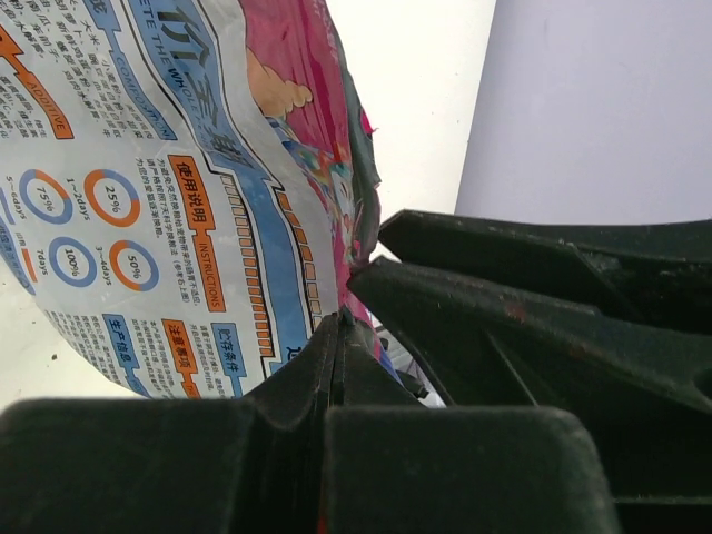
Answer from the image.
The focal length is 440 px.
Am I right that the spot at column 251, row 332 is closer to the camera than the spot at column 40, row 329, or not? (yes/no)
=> Yes
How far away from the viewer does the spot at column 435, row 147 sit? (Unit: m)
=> About 0.661 metres
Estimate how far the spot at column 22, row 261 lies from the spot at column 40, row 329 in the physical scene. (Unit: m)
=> About 0.154 metres
